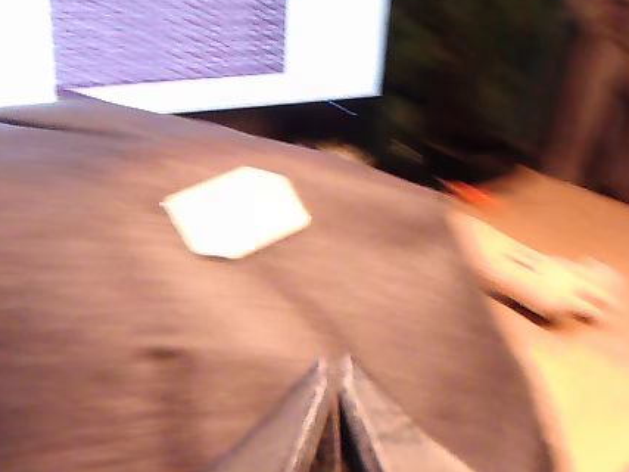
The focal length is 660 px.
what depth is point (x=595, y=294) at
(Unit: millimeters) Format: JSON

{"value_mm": 610}

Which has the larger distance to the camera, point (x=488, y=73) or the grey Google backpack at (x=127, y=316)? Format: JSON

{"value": "point (x=488, y=73)"}

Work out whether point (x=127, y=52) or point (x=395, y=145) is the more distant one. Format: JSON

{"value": "point (x=395, y=145)"}

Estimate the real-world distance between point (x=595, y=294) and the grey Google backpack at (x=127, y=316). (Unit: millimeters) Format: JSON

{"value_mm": 491}

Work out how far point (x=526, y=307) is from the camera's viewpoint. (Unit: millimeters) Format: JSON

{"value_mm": 615}

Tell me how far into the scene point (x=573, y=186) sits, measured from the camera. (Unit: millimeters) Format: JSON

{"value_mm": 934}

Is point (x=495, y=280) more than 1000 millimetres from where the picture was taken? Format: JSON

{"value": false}

